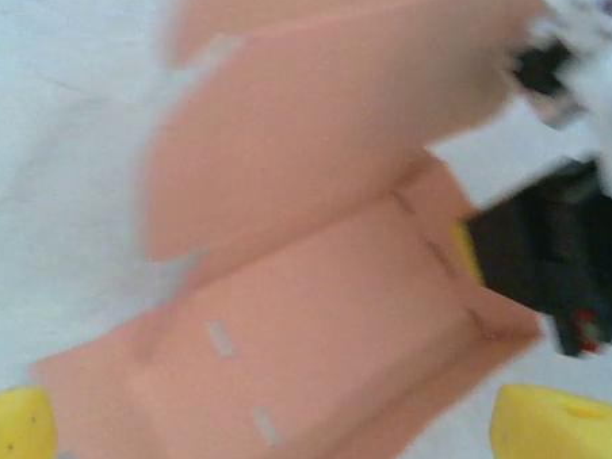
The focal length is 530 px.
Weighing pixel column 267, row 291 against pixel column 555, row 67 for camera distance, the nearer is pixel column 555, row 67.
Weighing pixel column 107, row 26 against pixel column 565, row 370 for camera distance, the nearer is pixel column 107, row 26.
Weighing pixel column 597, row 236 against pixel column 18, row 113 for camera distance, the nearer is pixel column 597, row 236.
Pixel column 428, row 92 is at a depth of 22.3 centimeters.
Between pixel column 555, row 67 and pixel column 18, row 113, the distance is 24.2 centimeters.
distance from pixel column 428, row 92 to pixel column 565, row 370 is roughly 21.2 centimeters
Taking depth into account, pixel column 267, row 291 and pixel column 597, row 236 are 14.7 centimeters apart.
